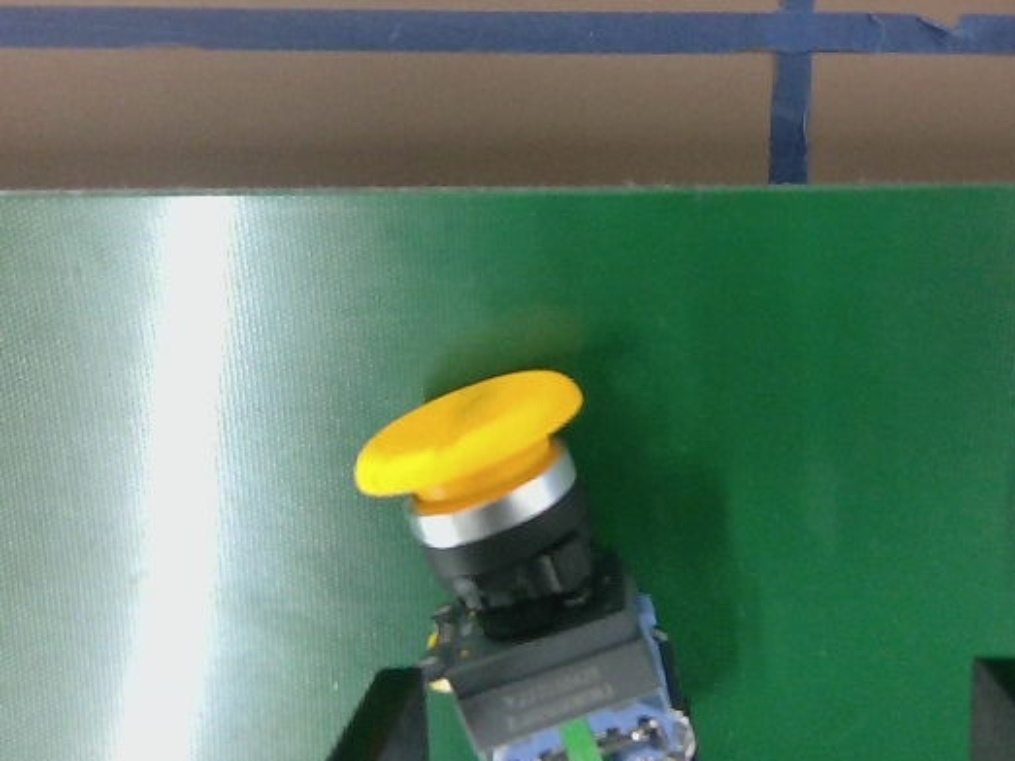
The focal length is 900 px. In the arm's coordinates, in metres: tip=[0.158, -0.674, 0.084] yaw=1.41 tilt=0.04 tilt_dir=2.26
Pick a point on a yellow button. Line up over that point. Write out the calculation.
Yellow button: pixel (476, 441)
Spot straight below the gripper: (691, 680)
Gap right in the image ≈ -0.036 m
Gap up in the image ≈ 0.045 m
Image right, in the arm's axes = (cos(yaw), sin(yaw)) = (cos(1.41), sin(1.41)) = (0.160, 0.987)
Image up, in the arm's axes = (-sin(yaw), cos(yaw)) = (-0.987, 0.160)
Move = gap right * image right + gap up * image up = -0.036 * (0.160, 0.987) + 0.045 * (-0.987, 0.160) = (-0.050, -0.028) m
Goal = tip + move = (0.158, -0.674) + (-0.050, -0.028) = (0.108, -0.702) m
Length of the move = sqrt((-0.050)^2 + (-0.028)^2) = 0.057 m
Lined up to begin with (within 0.02 m)? 0.057 >= 0.02, so no
